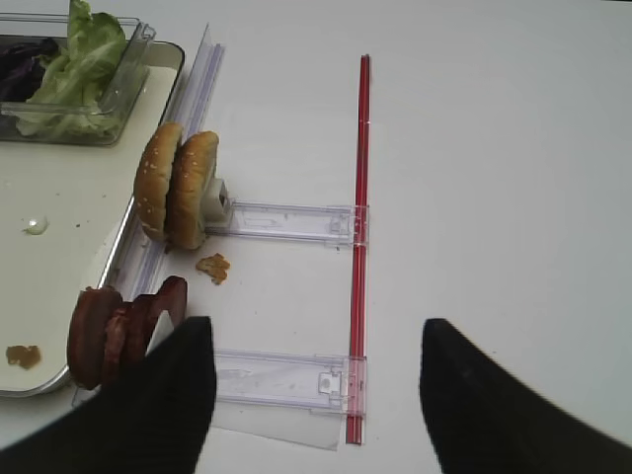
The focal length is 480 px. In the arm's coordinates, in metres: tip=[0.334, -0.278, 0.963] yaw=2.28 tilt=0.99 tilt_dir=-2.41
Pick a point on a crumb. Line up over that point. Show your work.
Crumb: at (212, 267)
Going straight down, the gripper lands at: (325, 467)
Error right in the image ≈ -0.075 m
Error up in the image ≈ 0.122 m
Image right, in the arm's axes = (cos(yaw), sin(yaw)) = (cos(2.28), sin(2.28)) = (-0.651, 0.759)
Image up, in the arm's axes = (-sin(yaw), cos(yaw)) = (-0.759, -0.651)
Move = error right · image right + error up · image up = -0.075 · (-0.651, 0.759) + 0.122 · (-0.759, -0.651) = (-0.044, -0.136) m
Goal = tip + move = (0.334, -0.278) + (-0.044, -0.136) = (0.290, -0.414) m
Length of the move = √((-0.044)² + (-0.136)²) = 0.143 m
Lined up to begin with (within 0.02 m)? 0.143 ≥ 0.02, so no
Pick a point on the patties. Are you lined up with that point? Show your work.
Patties: at (110, 331)
Going straight down, the gripper lands at: (325, 467)
Error right in the image ≈ -0.109 m
Error up in the image ≈ 0.056 m
Image right, in the arm's axes = (cos(yaw), sin(yaw)) = (cos(2.28), sin(2.28)) = (-0.651, 0.759)
Image up, in the arm's axes = (-sin(yaw), cos(yaw)) = (-0.759, -0.651)
Move = error right · image right + error up · image up = -0.109 · (-0.651, 0.759) + 0.056 · (-0.759, -0.651) = (0.028, -0.119) m
Goal = tip + move = (0.334, -0.278) + (0.028, -0.119) = (0.362, -0.397) m
Length of the move = √(0.028² + (-0.119)²) = 0.122 m
Lined up (within 0.02 m)? 0.122 ≥ 0.02, so no
